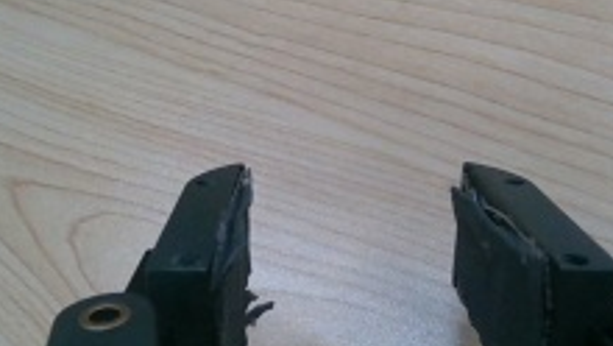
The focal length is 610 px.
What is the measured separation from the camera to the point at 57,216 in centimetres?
15.8

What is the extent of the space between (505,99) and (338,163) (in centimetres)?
4.4

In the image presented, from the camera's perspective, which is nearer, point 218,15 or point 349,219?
point 349,219

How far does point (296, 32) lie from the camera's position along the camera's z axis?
0.180 meters

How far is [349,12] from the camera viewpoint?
7.09 inches

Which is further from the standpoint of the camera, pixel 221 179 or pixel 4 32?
pixel 4 32

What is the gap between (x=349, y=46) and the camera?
6.76 inches

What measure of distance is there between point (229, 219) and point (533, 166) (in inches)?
3.16

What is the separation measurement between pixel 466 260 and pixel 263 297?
0.167ft

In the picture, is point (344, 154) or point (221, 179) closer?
point (221, 179)

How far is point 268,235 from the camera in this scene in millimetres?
141

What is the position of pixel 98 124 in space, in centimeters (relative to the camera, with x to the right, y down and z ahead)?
(-6.0, -1.4, 17.6)

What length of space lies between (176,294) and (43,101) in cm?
13.9

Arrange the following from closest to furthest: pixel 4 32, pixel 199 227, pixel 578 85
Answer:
pixel 199 227, pixel 578 85, pixel 4 32

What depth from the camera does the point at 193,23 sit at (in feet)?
0.636

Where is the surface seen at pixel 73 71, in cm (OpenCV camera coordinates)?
(-7.4, -3.3, 19.3)

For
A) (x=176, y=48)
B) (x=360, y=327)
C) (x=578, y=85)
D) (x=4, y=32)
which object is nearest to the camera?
(x=360, y=327)

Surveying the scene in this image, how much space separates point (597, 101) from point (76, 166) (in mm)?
136

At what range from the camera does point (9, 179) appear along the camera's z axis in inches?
6.70

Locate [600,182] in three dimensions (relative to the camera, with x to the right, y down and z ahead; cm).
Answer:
(6.3, 0.2, 13.0)

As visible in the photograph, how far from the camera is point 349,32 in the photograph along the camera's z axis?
0.575 feet

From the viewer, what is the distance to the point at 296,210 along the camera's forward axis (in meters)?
0.143
